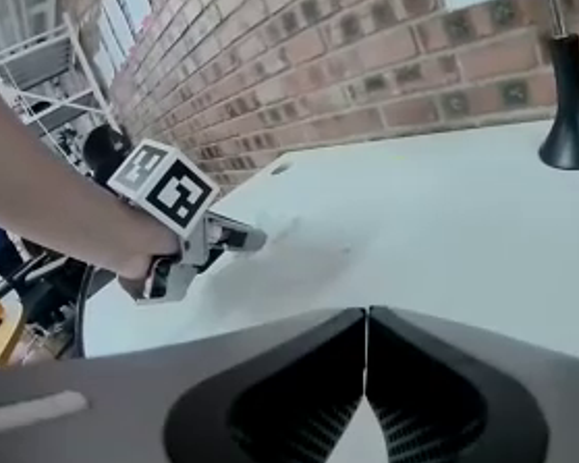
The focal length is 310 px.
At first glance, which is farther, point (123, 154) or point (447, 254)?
point (123, 154)

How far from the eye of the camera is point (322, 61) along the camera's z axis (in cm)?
55.8

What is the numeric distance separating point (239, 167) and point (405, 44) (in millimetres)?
796

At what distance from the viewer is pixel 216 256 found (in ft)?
1.347

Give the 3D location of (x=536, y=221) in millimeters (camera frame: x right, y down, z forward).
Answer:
(216, 1, 225)

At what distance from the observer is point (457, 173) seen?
35.1cm

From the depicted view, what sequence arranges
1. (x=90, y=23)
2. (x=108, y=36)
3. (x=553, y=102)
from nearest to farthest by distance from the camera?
(x=553, y=102) < (x=108, y=36) < (x=90, y=23)

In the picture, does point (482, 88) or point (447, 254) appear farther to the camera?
point (482, 88)

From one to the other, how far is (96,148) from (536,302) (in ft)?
5.113

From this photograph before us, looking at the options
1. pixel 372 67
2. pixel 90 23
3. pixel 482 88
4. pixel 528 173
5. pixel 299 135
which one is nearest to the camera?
pixel 528 173

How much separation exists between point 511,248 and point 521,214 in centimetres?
4.5

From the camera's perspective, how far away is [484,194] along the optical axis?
0.294 m

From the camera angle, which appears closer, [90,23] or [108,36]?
[108,36]

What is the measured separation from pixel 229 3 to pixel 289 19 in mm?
207

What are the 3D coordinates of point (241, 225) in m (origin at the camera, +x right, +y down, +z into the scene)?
(-0.060, -0.007, 0.403)

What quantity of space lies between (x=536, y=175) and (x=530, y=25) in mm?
212

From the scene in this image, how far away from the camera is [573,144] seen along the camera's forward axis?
230 millimetres

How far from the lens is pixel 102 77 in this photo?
1.878 meters

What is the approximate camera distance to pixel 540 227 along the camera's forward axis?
0.218 m

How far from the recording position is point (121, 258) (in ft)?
0.995

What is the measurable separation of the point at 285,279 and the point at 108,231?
7.35 inches

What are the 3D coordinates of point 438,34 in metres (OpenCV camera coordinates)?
(0.215, -0.289, 0.363)

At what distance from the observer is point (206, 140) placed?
1.188 metres
